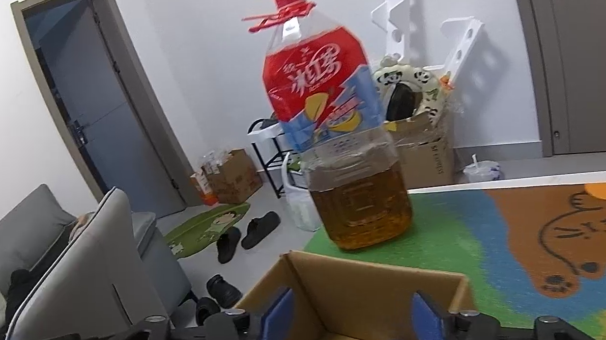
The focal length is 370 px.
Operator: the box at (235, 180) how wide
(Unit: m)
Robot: 0.361
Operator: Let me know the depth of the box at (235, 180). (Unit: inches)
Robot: 96.7
